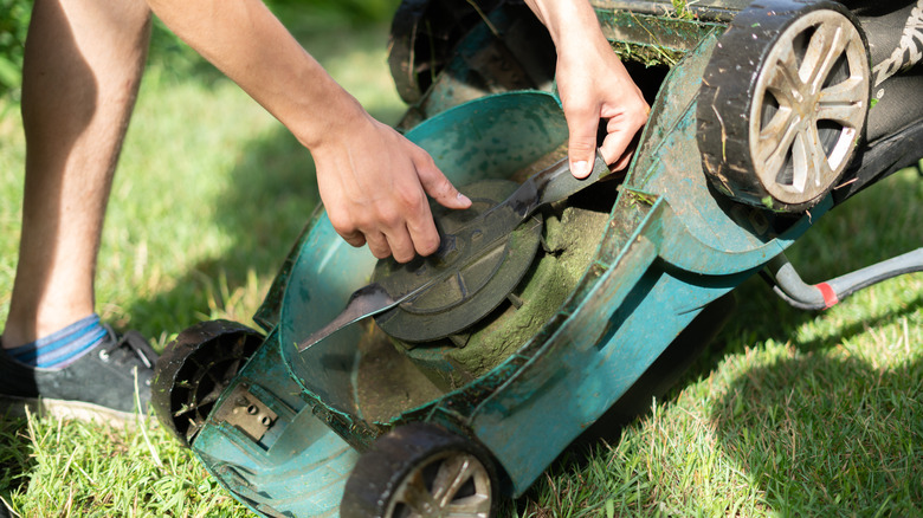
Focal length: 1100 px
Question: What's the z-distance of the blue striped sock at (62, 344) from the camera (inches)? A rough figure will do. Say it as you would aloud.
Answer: forty-five inches

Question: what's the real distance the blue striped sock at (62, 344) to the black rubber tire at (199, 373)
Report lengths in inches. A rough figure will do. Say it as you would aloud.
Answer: seven inches

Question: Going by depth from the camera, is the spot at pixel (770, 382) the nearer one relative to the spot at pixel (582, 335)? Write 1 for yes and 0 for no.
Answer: 0

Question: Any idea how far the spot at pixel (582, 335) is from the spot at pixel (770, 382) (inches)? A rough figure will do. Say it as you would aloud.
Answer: twelve inches

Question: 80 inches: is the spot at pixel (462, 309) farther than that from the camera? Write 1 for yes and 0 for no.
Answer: 0

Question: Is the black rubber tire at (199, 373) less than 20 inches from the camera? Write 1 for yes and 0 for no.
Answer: 0

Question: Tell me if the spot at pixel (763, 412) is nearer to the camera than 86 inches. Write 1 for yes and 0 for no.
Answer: 1

